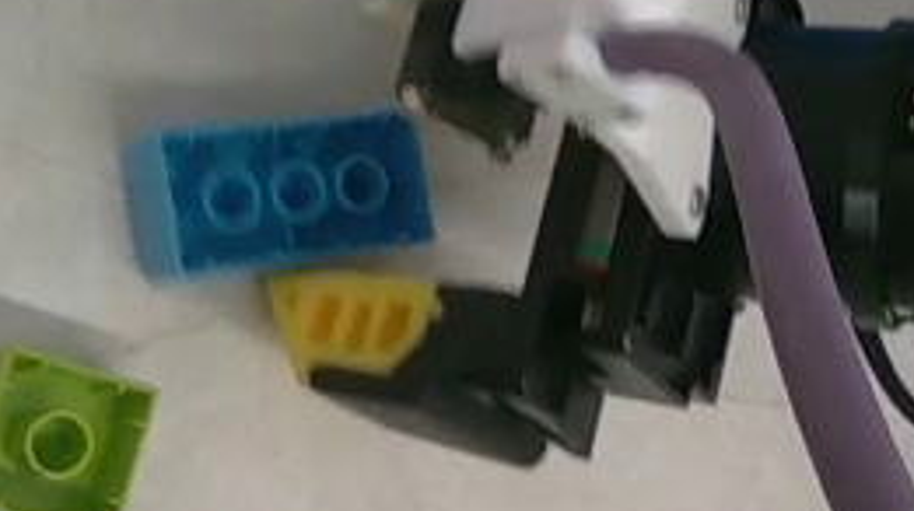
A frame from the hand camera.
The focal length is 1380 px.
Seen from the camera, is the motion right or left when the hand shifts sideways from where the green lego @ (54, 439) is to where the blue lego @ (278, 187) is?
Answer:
right
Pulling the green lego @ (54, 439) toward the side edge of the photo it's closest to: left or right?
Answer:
left
